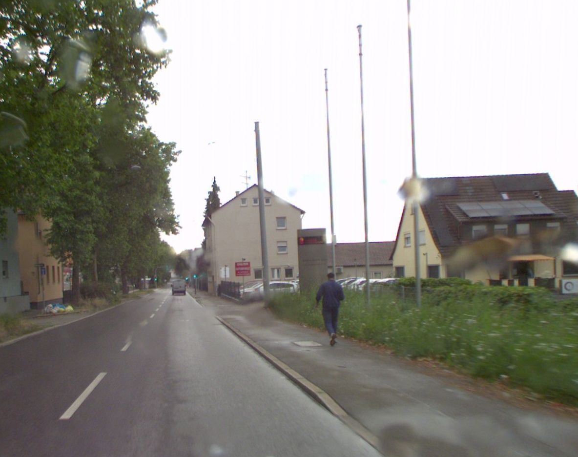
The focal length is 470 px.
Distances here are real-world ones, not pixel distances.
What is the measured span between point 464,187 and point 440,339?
40.2 meters

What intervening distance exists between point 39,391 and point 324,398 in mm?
4047

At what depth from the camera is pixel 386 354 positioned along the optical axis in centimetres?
958

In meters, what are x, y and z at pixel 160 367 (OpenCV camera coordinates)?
(-2.43, 2.56, 8.43)

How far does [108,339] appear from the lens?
1333cm

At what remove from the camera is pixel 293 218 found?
57.6 m

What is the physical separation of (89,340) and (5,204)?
6944 mm

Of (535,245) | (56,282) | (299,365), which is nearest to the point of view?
(299,365)

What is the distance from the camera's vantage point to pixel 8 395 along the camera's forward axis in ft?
19.1

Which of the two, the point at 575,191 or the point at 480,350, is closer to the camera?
the point at 480,350

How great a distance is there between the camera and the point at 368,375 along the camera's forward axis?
24.7 ft

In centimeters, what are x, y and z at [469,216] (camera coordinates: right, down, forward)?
(1393, -69, 4401)

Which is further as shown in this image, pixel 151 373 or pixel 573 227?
pixel 573 227

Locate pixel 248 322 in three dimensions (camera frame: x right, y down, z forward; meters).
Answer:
(-1.63, 3.49, 17.63)

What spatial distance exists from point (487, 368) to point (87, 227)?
826 inches

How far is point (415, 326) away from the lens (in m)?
10.1

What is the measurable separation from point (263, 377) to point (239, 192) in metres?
57.0

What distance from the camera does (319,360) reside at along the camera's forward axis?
8969mm

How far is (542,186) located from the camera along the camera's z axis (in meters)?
49.0

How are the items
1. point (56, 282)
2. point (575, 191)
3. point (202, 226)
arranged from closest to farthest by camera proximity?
point (56, 282) → point (575, 191) → point (202, 226)

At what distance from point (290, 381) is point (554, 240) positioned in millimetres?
42428

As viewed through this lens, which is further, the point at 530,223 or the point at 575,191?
the point at 575,191

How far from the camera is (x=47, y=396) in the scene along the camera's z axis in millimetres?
5736
